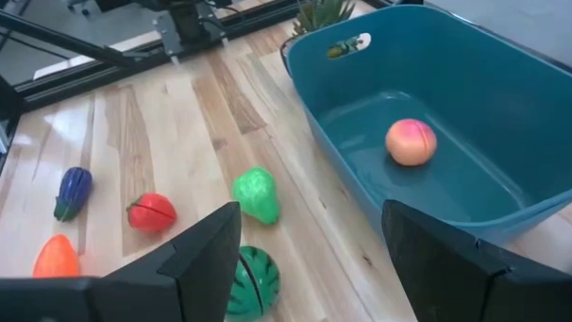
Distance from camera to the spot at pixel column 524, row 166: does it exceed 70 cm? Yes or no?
No.
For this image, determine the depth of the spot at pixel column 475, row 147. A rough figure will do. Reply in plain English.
The spot at pixel column 475, row 147 sits 35 cm from the camera.
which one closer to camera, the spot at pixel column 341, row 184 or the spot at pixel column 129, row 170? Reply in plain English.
Of the two, the spot at pixel column 341, row 184 and the spot at pixel column 129, row 170, the one nearest the camera is the spot at pixel column 341, row 184.
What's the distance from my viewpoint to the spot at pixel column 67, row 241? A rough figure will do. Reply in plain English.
The distance between the lens and the spot at pixel column 67, row 241 is 33 cm.
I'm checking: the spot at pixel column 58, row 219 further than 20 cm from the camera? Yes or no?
Yes.
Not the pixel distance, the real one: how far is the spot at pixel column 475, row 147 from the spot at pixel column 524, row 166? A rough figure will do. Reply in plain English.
The spot at pixel column 524, row 166 lies at a distance from the spot at pixel column 475, row 147 of about 5 cm.
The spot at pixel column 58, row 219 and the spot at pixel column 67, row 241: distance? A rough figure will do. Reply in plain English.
Going straight from the spot at pixel column 58, row 219 to the spot at pixel column 67, row 241 covers 6 cm.
